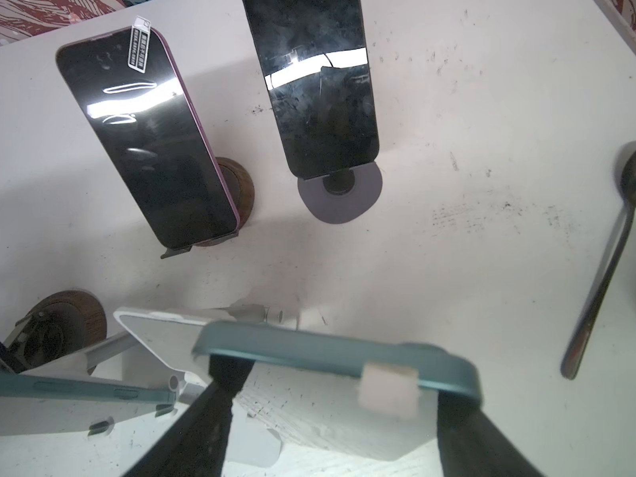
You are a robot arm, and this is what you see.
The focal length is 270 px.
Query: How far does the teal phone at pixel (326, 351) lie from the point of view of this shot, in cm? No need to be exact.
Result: Approximately 6 centimeters.
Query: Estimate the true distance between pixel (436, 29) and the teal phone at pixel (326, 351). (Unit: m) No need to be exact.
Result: The distance is about 0.38 meters.
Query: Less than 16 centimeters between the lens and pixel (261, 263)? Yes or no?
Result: No
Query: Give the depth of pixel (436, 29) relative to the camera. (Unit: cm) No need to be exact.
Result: 31 centimeters from the camera.
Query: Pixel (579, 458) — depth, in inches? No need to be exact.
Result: About 7 inches.
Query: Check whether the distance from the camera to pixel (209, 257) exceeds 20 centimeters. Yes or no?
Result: Yes
